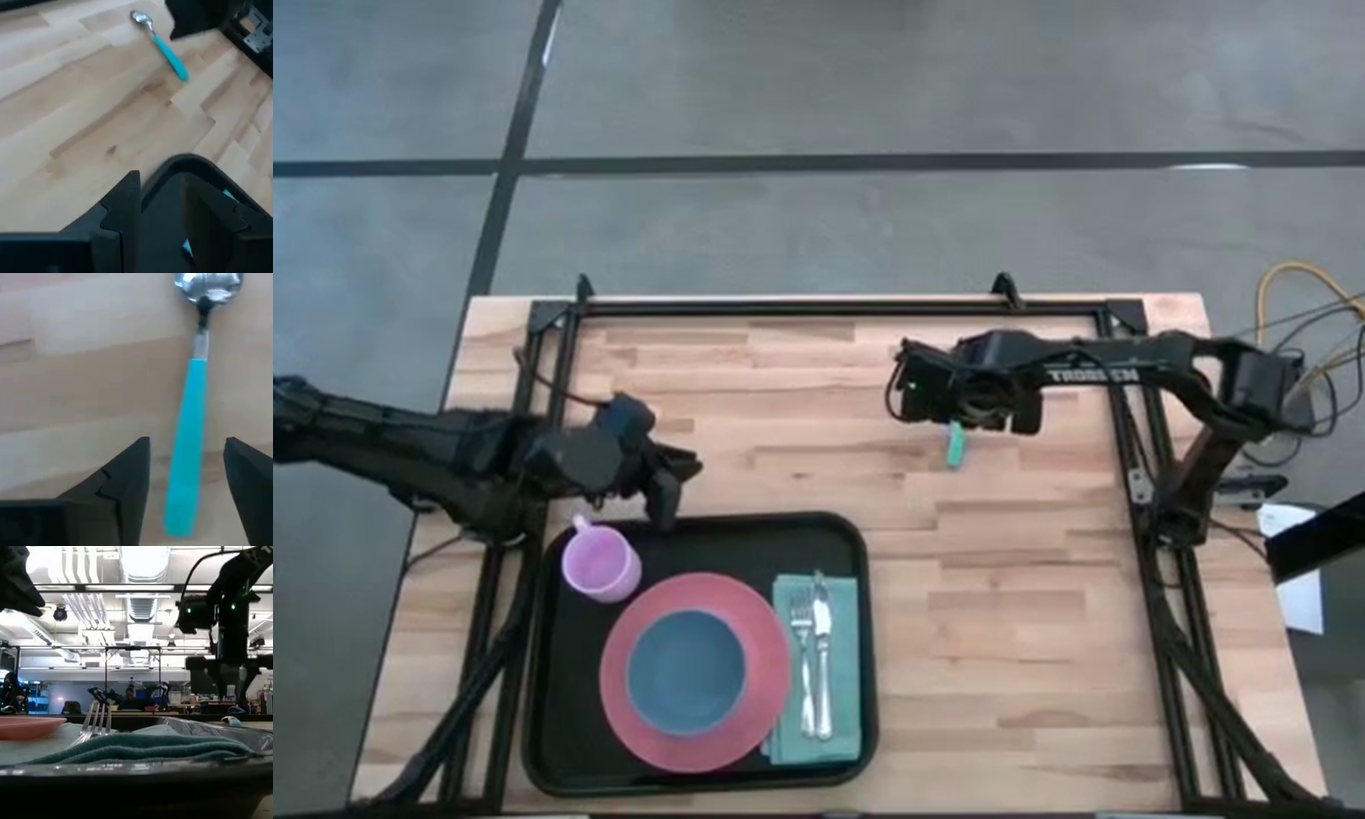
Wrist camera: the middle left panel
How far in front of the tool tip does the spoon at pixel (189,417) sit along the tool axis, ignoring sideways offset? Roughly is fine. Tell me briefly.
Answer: About 4 centimeters.
